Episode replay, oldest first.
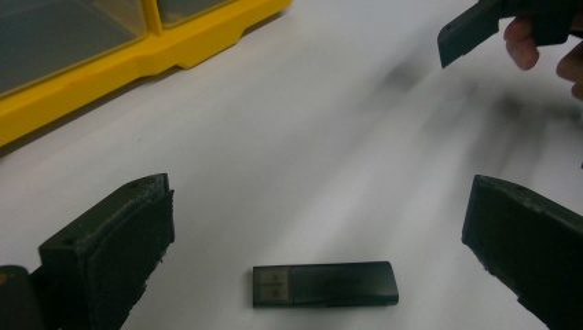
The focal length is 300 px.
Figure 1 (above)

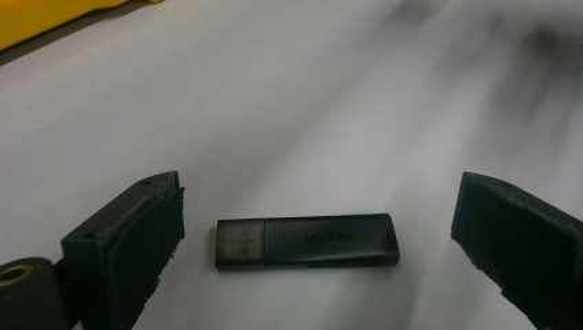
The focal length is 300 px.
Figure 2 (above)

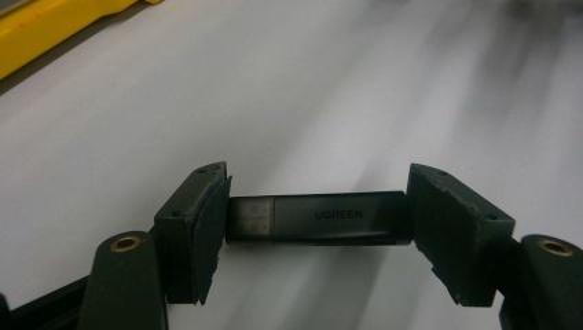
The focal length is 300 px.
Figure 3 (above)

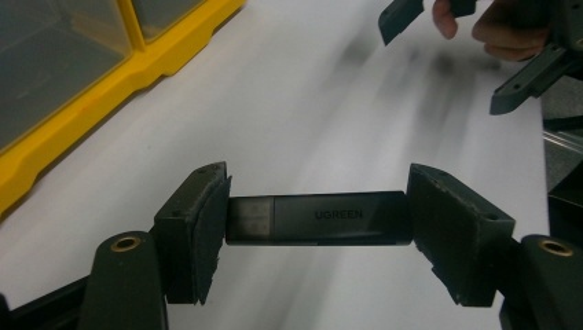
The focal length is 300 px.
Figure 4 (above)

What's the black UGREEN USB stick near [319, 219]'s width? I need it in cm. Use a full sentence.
A grasp on the black UGREEN USB stick near [319, 219] requires a jaw opening of about 1.4 cm.
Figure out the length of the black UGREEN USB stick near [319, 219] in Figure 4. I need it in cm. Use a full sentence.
The span of the black UGREEN USB stick near [319, 219] in Figure 4 along its longest direction is 5.3 cm.
